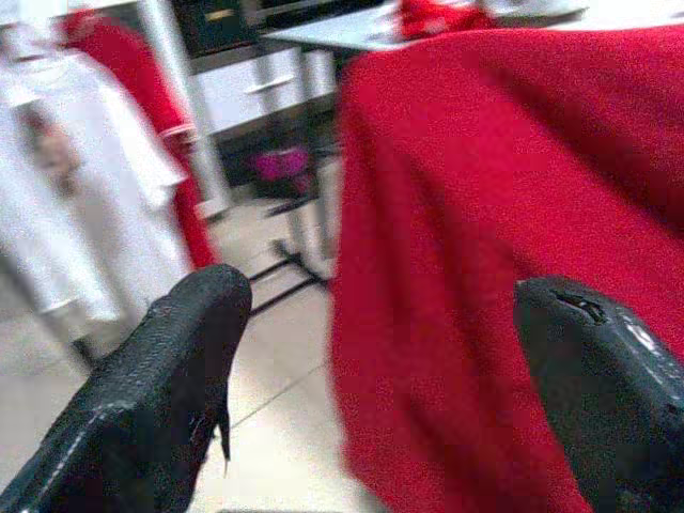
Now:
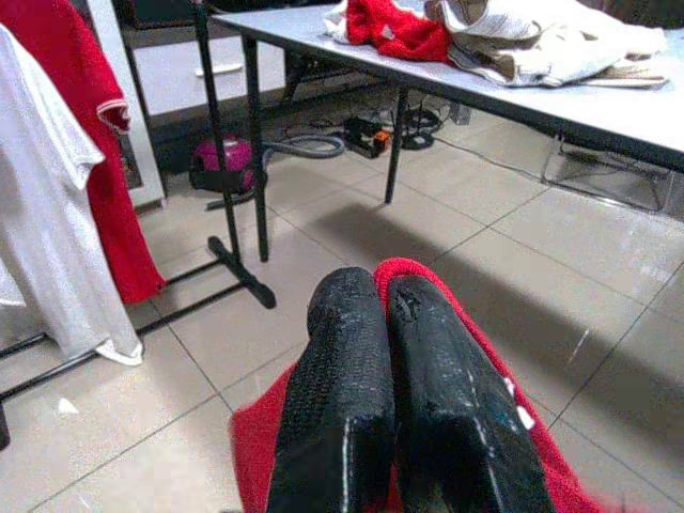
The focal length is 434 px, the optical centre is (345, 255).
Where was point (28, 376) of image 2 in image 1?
hidden
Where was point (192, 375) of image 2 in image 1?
[271, 366]
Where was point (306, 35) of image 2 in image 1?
[353, 40]
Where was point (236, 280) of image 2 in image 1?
[301, 279]
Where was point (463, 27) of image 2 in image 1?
[507, 11]
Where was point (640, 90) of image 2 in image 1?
out of view
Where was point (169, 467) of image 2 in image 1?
[259, 448]
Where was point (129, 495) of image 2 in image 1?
[227, 472]
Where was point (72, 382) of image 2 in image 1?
hidden
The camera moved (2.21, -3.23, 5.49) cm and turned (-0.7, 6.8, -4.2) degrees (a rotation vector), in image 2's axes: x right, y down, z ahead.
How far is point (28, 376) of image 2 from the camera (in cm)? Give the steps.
Match in image 1: hidden, so can't triangulate
Depth by eye ≈ 97.1 cm
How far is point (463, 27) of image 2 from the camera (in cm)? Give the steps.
Match in image 1: (507, 11)
Lens distortion: small
Without the rotation = (507, 11) rotated by (0.7, -6.8, 4.2) degrees = (468, 24)
Shift in x = 468 - 463 = 5 px, too small to triangulate
Depth by eye ≈ 60.9 cm
